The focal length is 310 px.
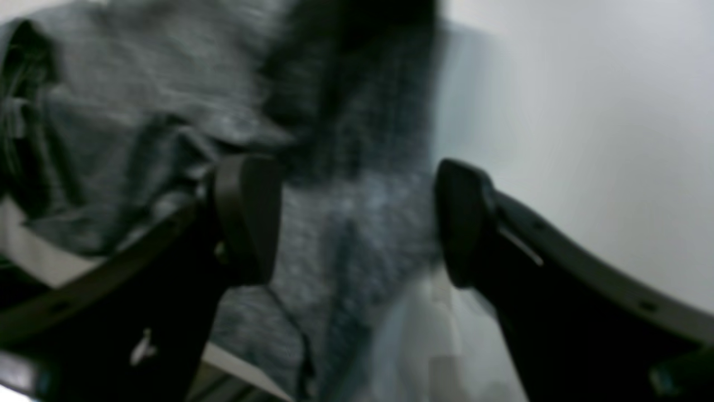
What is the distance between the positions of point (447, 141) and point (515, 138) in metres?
0.03

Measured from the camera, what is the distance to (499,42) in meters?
0.12

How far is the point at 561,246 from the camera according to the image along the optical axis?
0.214ft

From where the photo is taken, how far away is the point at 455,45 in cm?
12.8

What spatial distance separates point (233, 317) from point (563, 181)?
15.7 cm

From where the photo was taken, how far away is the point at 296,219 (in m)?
0.16

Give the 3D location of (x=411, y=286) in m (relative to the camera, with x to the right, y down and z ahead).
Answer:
(0.024, 0.038, 0.138)

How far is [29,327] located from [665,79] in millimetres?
177

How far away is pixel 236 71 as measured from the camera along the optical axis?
6.38 inches

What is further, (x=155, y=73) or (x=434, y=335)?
(x=155, y=73)

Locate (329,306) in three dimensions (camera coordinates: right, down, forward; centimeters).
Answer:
(-1.4, 5.1, 14.8)

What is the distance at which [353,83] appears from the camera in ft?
0.46

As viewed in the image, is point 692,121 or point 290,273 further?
point 290,273

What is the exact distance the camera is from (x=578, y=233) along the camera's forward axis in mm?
115

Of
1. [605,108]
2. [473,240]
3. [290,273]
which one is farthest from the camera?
[290,273]

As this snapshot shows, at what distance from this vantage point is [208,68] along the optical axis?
6.71 inches

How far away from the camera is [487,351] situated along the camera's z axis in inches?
4.94

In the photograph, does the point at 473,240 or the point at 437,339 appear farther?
the point at 437,339

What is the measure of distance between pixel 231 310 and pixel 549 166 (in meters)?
0.15

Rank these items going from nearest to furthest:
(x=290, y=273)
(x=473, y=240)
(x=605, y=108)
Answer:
1. (x=473, y=240)
2. (x=605, y=108)
3. (x=290, y=273)

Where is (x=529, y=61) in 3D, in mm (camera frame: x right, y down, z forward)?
(67, -55, 118)

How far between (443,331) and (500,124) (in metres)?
0.09

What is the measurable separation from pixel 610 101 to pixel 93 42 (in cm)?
27.8
